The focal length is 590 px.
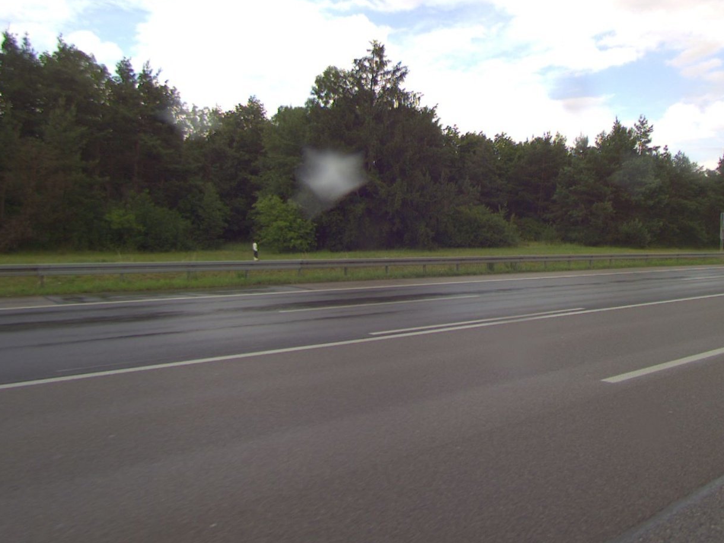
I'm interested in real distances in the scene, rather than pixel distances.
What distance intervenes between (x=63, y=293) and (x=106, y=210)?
18280 millimetres

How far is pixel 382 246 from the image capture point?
38.0 meters

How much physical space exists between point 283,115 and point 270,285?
2208cm

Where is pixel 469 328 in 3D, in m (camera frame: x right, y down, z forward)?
(1.79, 0.91, 9.70)

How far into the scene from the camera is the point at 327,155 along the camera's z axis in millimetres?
37187

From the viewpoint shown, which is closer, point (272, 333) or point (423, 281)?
point (272, 333)

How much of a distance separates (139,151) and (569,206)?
1501 inches

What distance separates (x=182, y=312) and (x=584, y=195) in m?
50.2

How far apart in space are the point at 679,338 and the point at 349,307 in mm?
6361

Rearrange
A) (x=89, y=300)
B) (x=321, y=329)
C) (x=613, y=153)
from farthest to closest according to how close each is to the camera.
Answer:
1. (x=613, y=153)
2. (x=89, y=300)
3. (x=321, y=329)

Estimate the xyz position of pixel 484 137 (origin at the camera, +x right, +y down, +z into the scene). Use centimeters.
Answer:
(1243, -1305, 5841)

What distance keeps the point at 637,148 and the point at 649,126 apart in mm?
9643

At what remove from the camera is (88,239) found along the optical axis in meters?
32.6

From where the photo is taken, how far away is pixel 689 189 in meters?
60.5

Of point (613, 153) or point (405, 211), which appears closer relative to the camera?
point (405, 211)

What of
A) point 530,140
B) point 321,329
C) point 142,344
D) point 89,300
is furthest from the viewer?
point 530,140

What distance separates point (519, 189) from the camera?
63.6m

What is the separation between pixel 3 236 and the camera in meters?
30.0

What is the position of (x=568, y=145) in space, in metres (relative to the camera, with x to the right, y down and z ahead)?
(24.87, -14.56, 68.80)

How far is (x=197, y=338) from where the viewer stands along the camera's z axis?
29.3ft

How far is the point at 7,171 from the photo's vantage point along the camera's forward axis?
30702 mm

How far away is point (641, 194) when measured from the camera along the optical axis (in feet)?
166
